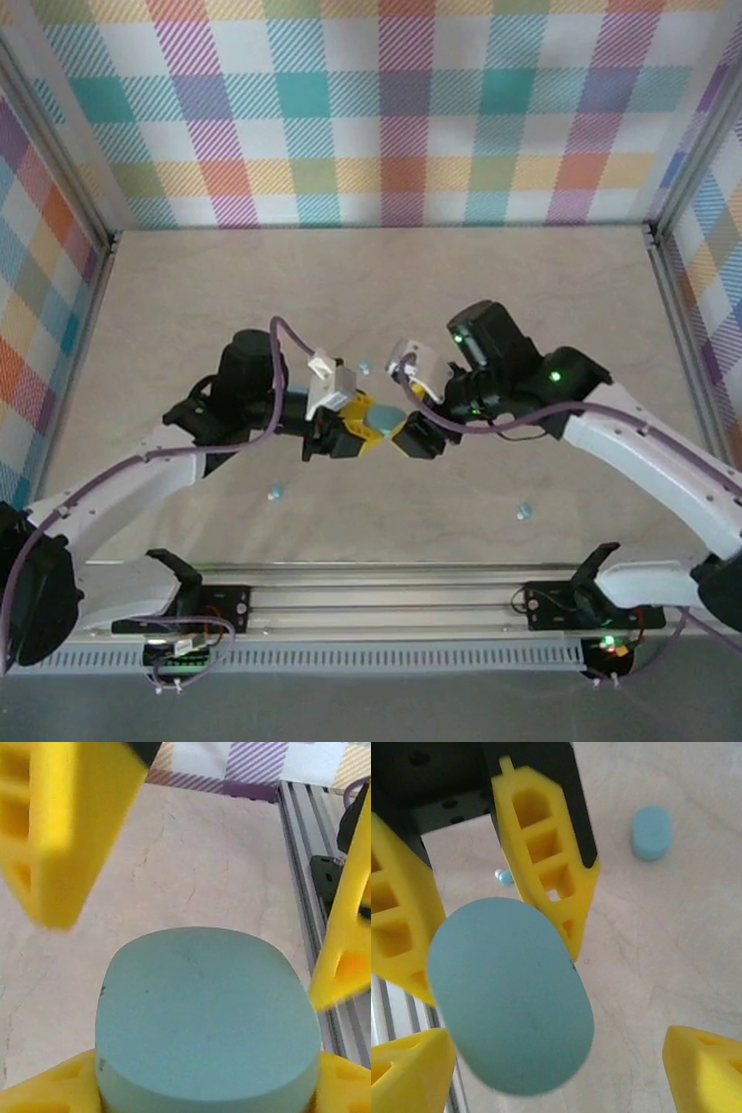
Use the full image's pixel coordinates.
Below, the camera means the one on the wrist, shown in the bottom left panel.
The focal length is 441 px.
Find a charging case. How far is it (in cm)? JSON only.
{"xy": [206, 1024], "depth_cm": 7.0}
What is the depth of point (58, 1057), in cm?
31.2
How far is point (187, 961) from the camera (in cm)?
8.6
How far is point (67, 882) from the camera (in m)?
0.114
